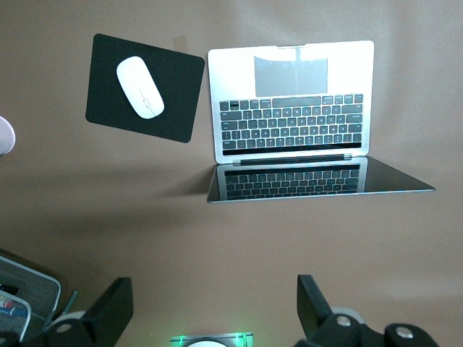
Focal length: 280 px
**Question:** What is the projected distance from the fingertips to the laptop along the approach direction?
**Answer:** ~38.1 centimeters

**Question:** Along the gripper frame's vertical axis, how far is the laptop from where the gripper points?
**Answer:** 16.4 centimeters up

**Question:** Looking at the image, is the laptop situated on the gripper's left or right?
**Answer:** right

